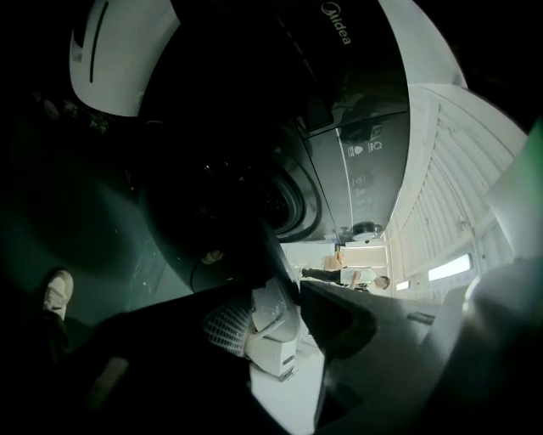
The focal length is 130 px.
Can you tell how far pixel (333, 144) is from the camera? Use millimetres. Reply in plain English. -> Seen from the camera, pixel (333, 144) lies at a depth of 135 mm.
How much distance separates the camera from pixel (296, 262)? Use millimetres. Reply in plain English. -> Seen from the camera, pixel (296, 262) lies at a depth of 2409 mm.
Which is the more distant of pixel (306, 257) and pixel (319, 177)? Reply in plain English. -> Looking at pixel (306, 257) and pixel (319, 177), the one further back is pixel (306, 257).
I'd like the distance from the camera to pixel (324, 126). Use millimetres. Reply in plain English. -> In this image, the depth of pixel (324, 126) is roughly 119 mm.
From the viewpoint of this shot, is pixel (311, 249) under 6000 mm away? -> yes
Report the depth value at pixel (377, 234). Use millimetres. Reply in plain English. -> The depth of pixel (377, 234) is 298 mm.
